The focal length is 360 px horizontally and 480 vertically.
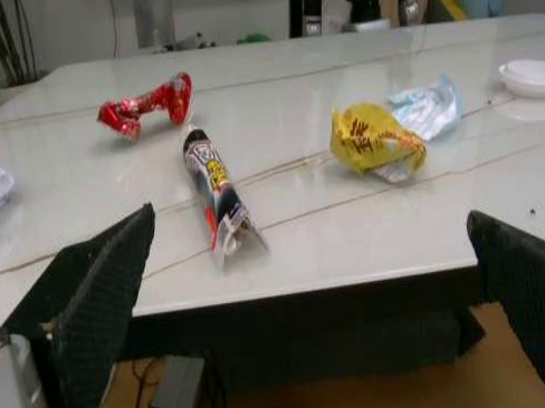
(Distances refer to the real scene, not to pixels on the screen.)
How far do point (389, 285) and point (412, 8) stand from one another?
1042 millimetres

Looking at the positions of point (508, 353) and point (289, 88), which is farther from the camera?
point (508, 353)

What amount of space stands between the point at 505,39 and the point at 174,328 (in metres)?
0.85

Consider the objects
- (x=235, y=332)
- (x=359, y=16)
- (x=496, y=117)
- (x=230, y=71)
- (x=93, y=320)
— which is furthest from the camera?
(x=359, y=16)

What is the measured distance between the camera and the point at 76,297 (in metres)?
0.07

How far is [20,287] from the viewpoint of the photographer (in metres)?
0.28

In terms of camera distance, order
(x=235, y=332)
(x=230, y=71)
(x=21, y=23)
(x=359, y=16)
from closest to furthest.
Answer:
(x=235, y=332) < (x=230, y=71) < (x=359, y=16) < (x=21, y=23)

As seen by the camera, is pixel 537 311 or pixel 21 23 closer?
pixel 537 311

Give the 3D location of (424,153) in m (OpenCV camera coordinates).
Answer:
(0.143, -0.036, 0.338)

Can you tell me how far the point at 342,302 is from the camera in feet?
0.88

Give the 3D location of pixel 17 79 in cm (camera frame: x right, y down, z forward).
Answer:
(-155.3, -56.8, 218.1)

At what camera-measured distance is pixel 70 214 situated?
35.7 centimetres

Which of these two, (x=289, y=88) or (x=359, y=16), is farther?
(x=359, y=16)

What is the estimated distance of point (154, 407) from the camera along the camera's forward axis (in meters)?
1.06

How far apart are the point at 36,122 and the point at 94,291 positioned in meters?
0.62

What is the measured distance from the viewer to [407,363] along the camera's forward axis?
1.15 metres

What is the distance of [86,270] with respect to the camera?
83mm

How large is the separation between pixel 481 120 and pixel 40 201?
0.53m

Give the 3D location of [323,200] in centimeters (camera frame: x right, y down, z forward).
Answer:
(4.8, -0.3, 34.4)

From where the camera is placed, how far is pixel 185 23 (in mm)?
2409

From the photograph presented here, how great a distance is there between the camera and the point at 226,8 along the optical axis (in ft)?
7.89

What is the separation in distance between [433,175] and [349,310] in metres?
0.16

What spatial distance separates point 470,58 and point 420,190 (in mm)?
460
